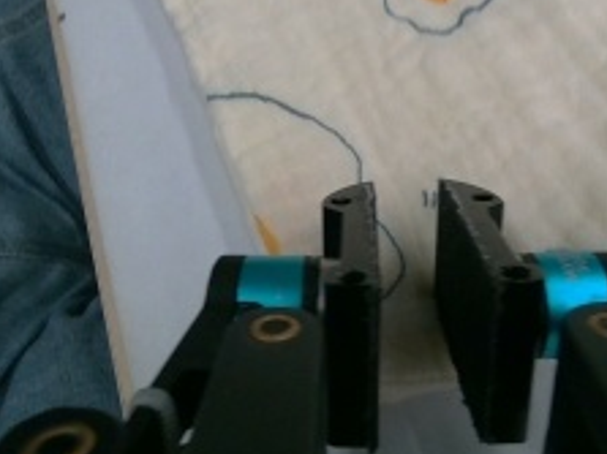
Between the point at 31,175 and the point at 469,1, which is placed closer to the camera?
the point at 469,1

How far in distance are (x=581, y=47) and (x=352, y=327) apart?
3.29 inches

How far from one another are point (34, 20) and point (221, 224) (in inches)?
9.97

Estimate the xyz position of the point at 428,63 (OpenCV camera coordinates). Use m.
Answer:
(0.028, -0.037, 0.132)

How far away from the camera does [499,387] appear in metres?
0.074

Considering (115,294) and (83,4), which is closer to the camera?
(115,294)

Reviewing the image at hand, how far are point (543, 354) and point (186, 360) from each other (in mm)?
44

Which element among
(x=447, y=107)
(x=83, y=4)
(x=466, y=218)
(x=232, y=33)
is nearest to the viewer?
(x=466, y=218)

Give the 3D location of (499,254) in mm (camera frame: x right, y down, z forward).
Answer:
(26, 4, 76)

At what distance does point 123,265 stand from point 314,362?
0.084 metres

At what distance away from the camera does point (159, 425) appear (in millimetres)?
64

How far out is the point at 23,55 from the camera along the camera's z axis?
319 mm

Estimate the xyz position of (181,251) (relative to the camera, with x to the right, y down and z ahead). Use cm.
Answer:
(-2.7, 0.5, 13.3)

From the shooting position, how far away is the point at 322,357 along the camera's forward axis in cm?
6.6

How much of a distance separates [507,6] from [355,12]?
0.037m

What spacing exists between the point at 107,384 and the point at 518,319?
0.573 ft

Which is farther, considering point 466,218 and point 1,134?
point 1,134

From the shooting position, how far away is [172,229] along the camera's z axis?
0.447 feet

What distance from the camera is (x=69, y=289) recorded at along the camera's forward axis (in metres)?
0.281

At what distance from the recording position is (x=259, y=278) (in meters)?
0.084

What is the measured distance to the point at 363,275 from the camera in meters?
0.076

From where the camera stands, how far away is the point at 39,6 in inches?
12.80

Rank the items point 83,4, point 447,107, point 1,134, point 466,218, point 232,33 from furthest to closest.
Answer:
point 1,134
point 83,4
point 232,33
point 447,107
point 466,218
